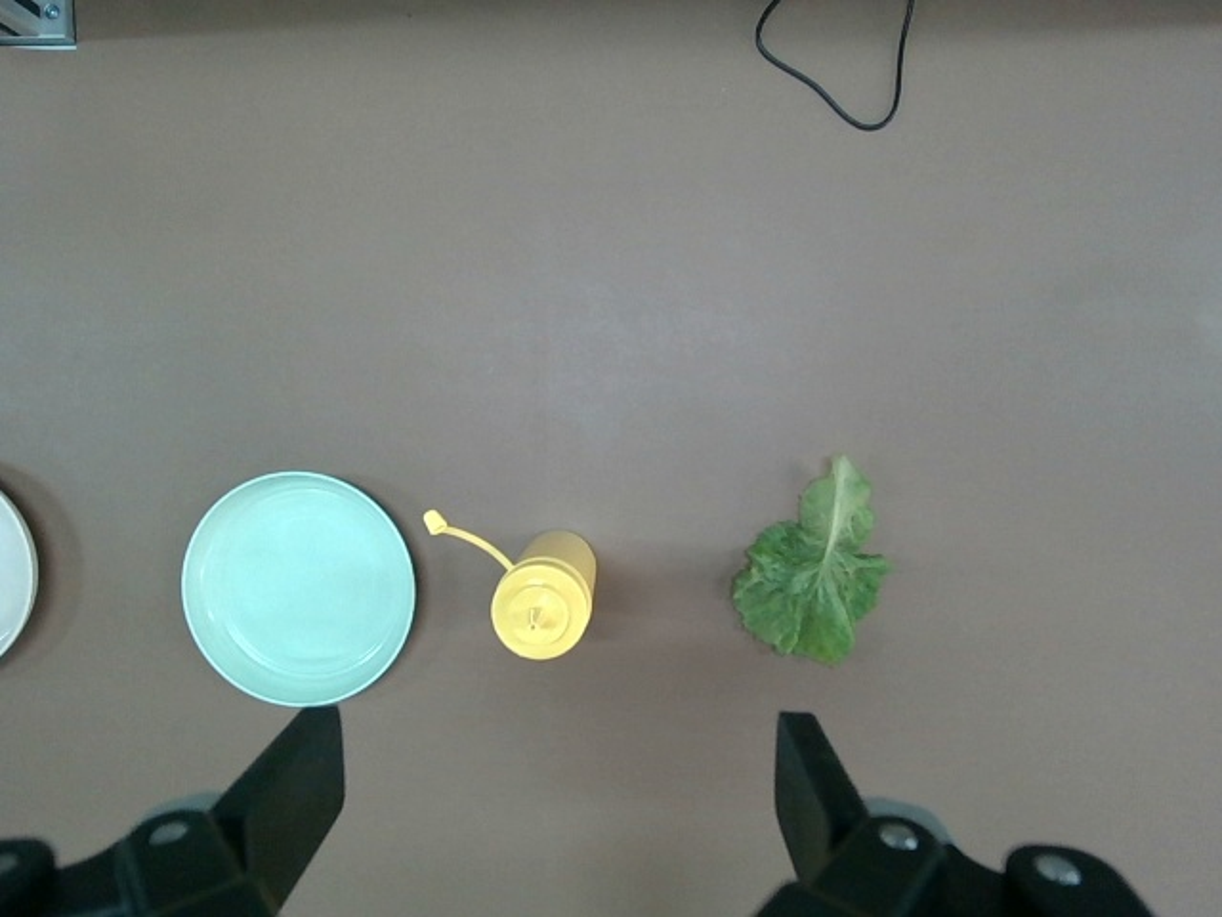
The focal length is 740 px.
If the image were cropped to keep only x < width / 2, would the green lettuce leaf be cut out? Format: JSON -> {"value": "yes"}
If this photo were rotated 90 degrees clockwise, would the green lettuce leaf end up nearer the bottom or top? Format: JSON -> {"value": "bottom"}
